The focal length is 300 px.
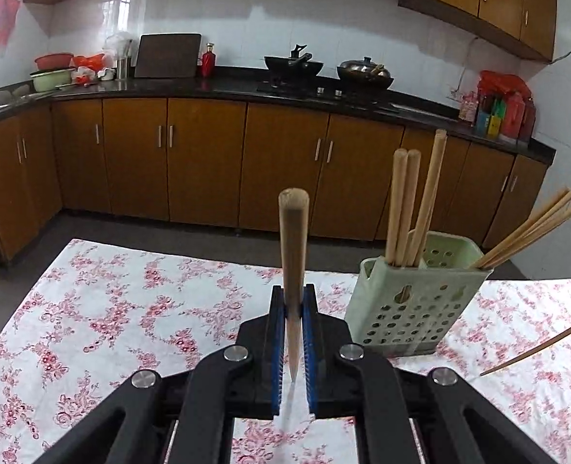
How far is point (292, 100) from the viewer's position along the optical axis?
1.237m

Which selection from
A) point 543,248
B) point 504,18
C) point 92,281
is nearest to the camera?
point 92,281

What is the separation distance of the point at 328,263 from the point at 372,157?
22.76 inches

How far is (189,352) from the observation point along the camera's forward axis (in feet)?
0.974

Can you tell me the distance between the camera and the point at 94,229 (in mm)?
1451

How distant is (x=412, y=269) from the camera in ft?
0.797

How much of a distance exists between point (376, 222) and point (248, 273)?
4.248 ft

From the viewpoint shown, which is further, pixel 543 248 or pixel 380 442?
pixel 543 248

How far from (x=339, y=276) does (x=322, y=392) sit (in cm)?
37.9

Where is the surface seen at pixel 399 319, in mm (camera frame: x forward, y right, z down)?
(286, 118, 91)

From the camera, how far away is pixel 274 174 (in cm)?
142.7

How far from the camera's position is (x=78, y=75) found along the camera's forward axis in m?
1.389

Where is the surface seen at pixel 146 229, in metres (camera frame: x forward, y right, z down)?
(1.546, -0.772, -0.009)

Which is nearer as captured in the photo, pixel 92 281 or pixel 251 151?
pixel 92 281

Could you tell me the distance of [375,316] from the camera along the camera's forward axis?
0.282 meters

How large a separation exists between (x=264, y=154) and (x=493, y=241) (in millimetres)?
1593

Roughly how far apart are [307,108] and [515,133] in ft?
4.696

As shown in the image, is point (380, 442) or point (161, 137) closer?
point (380, 442)

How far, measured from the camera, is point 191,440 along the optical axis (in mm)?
47

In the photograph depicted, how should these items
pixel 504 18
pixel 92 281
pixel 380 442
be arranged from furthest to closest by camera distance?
1. pixel 504 18
2. pixel 92 281
3. pixel 380 442

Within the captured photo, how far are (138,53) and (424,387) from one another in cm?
207.4

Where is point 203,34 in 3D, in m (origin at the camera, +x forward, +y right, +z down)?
(1.509, -0.520, -1.213)

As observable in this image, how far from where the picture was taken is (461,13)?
1.162 m
